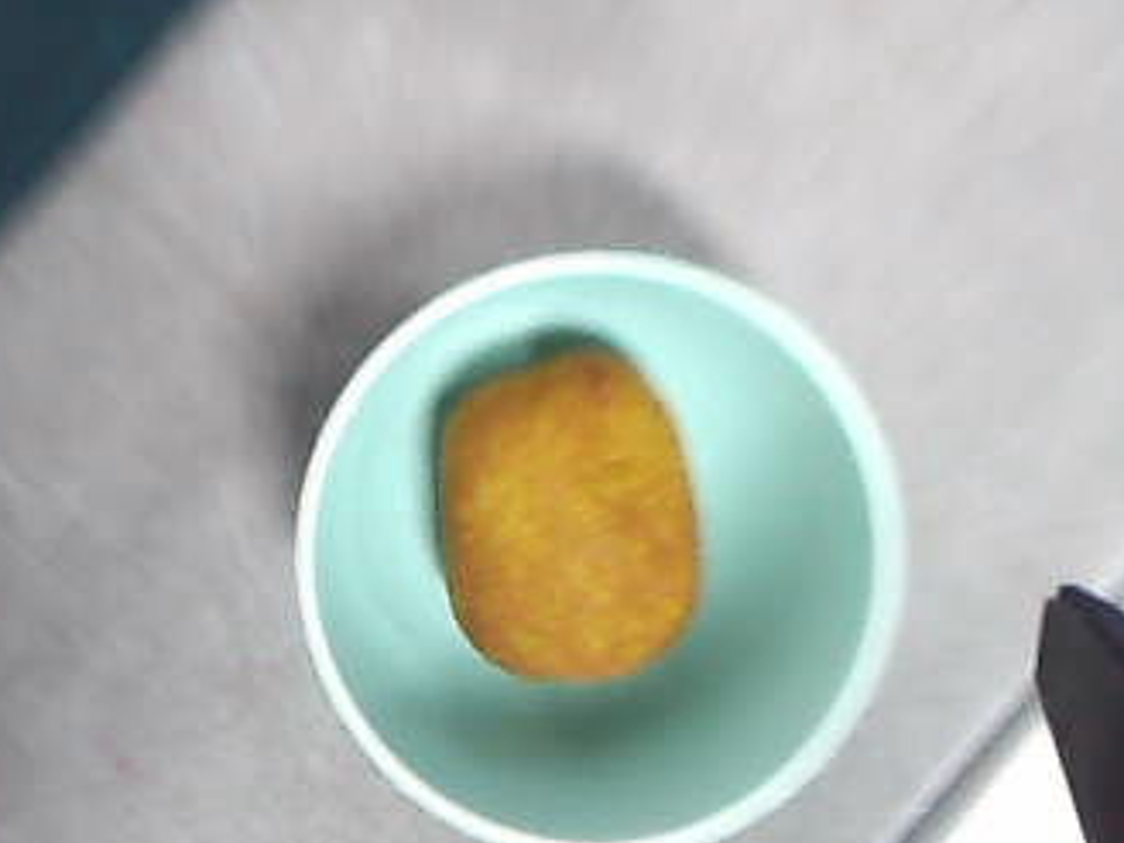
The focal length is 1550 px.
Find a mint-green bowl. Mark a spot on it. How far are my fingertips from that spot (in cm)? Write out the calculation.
Where the fingertips would meet: pixel (484, 639), depth: about 12.3 cm
Mint-green bowl: pixel (639, 769), depth: about 33.0 cm
Ahead = object depth - fingertip depth = 33.0 - 12.3 = 20.7 cm
Right of the fingertips: about 3.4 cm
Down from the fingertips: about 7.7 cm
Straight-line distance = sqrt(ahead^2 + right^2 + down^2) = sqrt(20.7^2 + 3.4^2 + 7.7^2) = 22.3 cm
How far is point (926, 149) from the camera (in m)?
0.370
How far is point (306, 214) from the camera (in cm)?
37.0
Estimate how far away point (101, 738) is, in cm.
36.5
